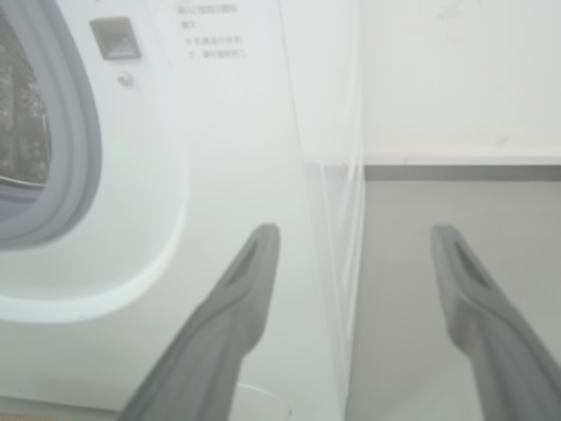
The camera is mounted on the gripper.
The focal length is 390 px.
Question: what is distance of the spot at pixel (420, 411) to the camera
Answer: 0.488 meters

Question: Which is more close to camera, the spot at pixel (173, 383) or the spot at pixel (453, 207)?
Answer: the spot at pixel (173, 383)

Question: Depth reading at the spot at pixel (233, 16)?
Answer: 0.190 meters

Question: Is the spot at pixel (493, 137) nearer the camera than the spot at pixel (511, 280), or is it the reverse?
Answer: the spot at pixel (511, 280)

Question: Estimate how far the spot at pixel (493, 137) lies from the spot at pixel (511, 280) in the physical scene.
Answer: 0.329 meters

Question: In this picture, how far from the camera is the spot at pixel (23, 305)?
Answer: 0.432 meters

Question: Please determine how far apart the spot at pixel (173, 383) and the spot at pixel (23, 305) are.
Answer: 0.441 meters

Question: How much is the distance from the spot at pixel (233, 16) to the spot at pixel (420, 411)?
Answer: 0.511 meters

